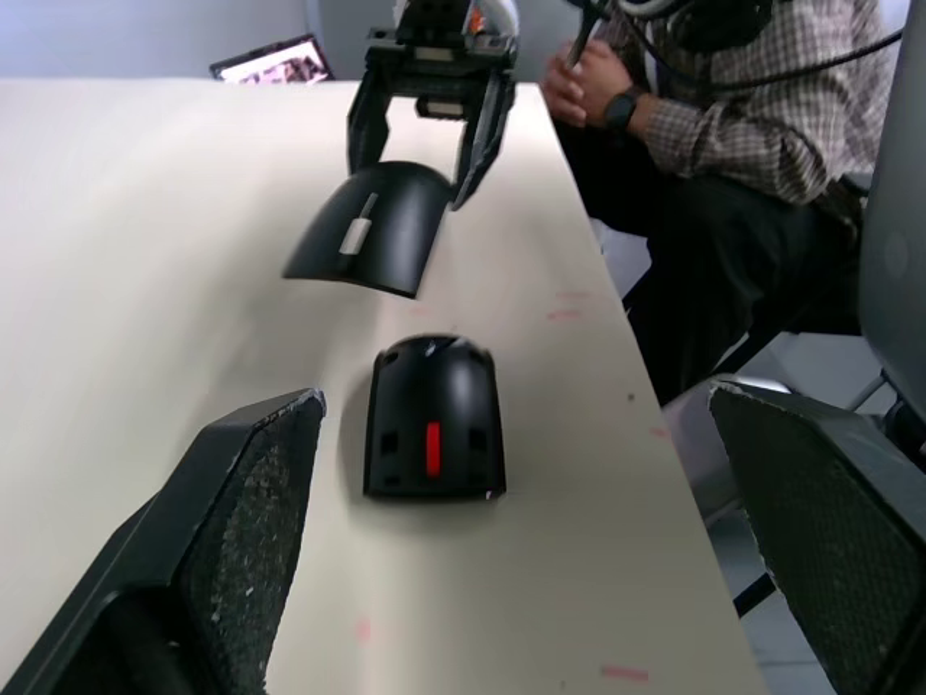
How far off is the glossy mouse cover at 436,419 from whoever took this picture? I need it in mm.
236 mm

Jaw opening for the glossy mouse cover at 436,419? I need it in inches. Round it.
2 in

